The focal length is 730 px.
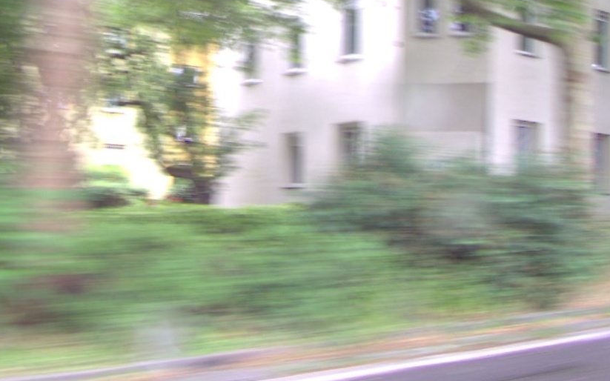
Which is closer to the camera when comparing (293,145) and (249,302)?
(249,302)

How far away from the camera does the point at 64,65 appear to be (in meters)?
5.94

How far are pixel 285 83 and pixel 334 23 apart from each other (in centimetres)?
234

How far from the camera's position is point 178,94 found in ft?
65.1

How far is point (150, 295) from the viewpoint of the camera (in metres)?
5.91

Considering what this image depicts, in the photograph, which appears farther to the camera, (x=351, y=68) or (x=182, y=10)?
(x=351, y=68)

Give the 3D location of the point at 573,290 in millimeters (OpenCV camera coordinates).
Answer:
(2982, 1093, 8986)

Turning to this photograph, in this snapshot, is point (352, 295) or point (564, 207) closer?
point (352, 295)

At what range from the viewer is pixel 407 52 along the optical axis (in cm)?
1720

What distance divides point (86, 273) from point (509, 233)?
15.6 ft

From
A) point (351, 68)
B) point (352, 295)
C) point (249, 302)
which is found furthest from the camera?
point (351, 68)

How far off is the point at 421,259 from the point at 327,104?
11.7m

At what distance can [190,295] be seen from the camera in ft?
20.3

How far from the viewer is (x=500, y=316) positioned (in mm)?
7838

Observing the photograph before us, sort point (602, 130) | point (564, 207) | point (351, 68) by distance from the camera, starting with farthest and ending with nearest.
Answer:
point (602, 130)
point (351, 68)
point (564, 207)

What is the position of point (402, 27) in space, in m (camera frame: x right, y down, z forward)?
(2.14, -3.58, 17.23)

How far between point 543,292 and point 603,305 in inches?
34.3

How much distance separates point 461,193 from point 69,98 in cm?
442

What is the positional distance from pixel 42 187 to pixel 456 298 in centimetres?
442

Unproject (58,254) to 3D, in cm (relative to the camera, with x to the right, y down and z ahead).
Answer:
(-204, 52, 583)

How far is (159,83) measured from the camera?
19.2m

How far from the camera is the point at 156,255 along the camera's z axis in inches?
239

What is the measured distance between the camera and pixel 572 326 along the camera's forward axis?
7820mm
